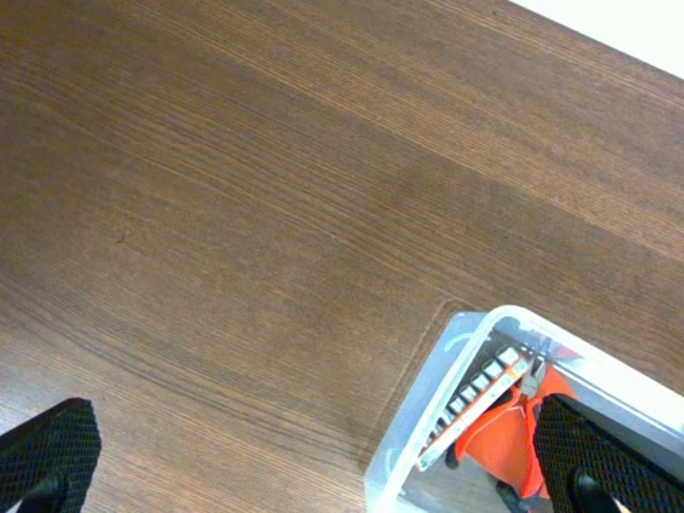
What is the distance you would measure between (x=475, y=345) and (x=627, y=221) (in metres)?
0.215

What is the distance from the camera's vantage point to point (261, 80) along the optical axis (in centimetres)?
38.8

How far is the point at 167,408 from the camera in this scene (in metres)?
0.369

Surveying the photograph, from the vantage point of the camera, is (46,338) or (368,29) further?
(368,29)

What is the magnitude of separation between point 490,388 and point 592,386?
0.321 feet

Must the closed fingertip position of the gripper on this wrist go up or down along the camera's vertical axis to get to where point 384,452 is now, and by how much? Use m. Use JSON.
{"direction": "down", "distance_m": 0.126}

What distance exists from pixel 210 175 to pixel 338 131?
0.373 feet

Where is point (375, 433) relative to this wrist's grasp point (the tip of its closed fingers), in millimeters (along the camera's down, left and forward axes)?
(112, -32, 285)

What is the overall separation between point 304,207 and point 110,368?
20.6cm

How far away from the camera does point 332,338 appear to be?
38.2 cm

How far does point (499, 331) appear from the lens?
388 mm

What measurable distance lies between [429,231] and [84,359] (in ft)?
0.995

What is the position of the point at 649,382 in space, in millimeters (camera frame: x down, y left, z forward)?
(79, -193, 297)

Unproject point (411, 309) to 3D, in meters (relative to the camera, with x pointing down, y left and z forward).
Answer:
(0.044, -0.057, 0.388)

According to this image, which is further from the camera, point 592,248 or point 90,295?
point 592,248

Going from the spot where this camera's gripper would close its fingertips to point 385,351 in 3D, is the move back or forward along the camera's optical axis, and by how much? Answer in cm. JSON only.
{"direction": "forward", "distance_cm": 28.9}

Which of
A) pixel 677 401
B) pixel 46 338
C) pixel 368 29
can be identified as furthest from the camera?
pixel 368 29

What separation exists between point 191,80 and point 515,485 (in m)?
0.420

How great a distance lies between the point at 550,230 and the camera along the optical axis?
15.75 inches

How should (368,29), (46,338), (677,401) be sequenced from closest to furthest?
(677,401)
(46,338)
(368,29)

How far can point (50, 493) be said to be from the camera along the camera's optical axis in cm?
7.9

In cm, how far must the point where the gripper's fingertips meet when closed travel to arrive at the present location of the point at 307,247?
29.3

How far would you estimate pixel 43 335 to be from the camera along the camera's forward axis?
0.365 meters

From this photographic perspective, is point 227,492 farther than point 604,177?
No

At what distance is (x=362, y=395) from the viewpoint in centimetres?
38.1

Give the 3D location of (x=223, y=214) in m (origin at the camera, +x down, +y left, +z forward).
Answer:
(-0.035, 0.099, 0.380)

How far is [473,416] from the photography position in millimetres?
367
